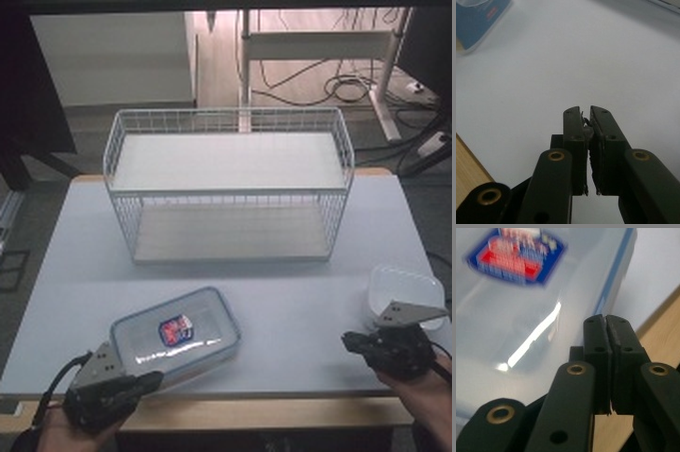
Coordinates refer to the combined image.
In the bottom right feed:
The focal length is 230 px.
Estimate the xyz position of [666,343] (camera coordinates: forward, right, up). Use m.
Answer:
(0.222, 0.098, -0.003)

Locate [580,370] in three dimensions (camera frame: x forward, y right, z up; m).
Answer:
(0.081, 0.005, -0.011)

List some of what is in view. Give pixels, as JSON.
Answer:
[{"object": "red-and-blue label", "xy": [515, 259]}]

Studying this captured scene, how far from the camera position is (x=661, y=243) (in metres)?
0.28

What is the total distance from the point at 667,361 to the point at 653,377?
0.512 feet

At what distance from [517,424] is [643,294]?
0.21 metres

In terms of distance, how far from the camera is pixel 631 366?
8.2cm

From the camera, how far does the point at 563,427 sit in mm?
55

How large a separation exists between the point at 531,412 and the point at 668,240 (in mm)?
301

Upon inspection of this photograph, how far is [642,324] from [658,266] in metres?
0.09

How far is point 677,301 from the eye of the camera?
9.73 inches

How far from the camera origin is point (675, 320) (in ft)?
0.77

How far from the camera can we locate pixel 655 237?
0.29 metres

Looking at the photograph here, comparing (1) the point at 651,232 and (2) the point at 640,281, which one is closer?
(2) the point at 640,281

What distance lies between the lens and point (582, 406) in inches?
2.43

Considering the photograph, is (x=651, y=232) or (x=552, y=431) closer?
(x=552, y=431)

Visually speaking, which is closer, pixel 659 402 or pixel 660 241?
pixel 659 402

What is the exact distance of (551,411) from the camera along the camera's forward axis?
0.06 metres
